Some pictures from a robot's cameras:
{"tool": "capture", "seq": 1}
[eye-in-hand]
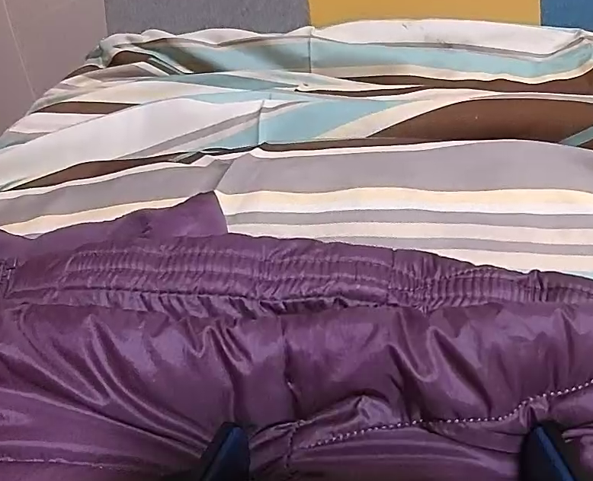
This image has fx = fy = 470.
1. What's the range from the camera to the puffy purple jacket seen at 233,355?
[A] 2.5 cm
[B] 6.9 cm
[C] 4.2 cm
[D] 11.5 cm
D
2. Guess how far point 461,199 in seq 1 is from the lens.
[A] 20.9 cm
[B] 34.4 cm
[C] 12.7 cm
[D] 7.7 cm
A
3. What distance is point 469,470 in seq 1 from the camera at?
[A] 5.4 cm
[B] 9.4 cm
B
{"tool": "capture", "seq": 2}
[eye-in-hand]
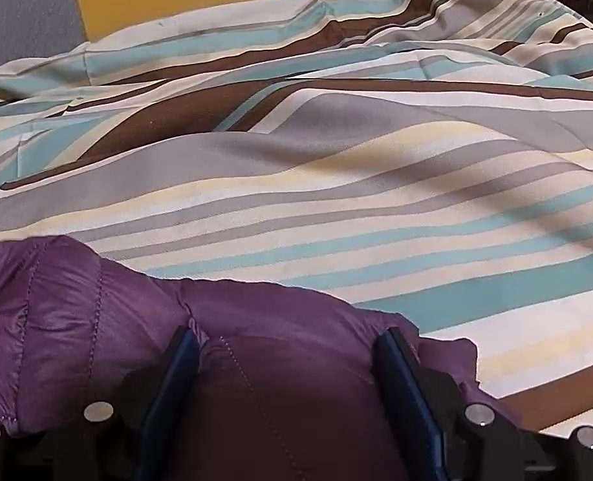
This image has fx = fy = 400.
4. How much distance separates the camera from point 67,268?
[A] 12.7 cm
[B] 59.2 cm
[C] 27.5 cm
A
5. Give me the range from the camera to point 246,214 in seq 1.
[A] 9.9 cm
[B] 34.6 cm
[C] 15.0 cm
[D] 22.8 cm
D
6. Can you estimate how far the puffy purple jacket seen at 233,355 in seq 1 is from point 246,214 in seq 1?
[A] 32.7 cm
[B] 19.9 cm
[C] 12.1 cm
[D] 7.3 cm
C
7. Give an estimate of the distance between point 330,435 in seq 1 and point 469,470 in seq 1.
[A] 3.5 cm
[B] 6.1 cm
A
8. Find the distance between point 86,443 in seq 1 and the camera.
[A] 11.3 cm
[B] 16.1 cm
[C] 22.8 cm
A
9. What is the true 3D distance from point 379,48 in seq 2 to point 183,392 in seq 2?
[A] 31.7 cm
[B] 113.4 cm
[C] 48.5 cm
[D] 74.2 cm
C
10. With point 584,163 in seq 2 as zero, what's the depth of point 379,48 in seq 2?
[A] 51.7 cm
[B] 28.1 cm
B
